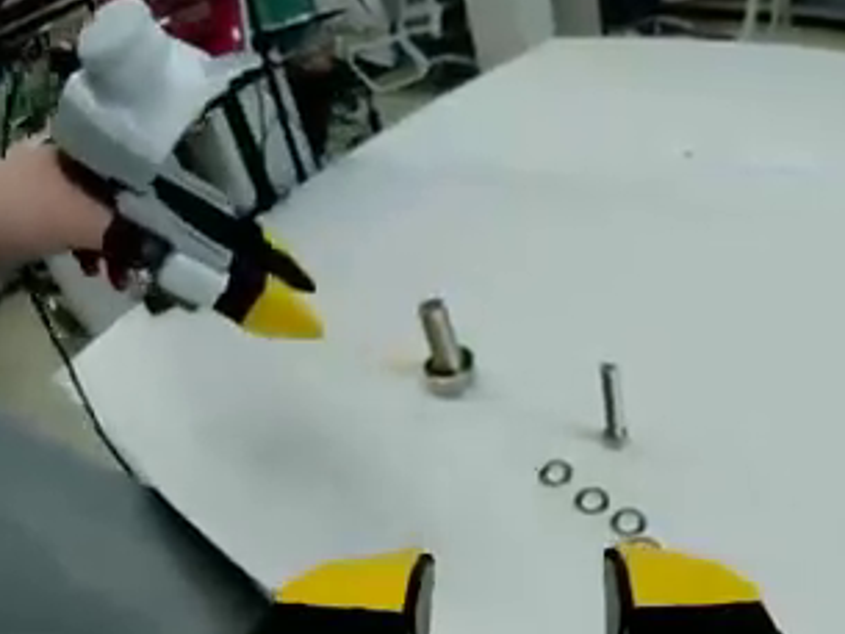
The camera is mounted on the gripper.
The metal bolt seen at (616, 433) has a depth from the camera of 32.9 cm.
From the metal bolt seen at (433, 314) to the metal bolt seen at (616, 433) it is 13.3 cm.
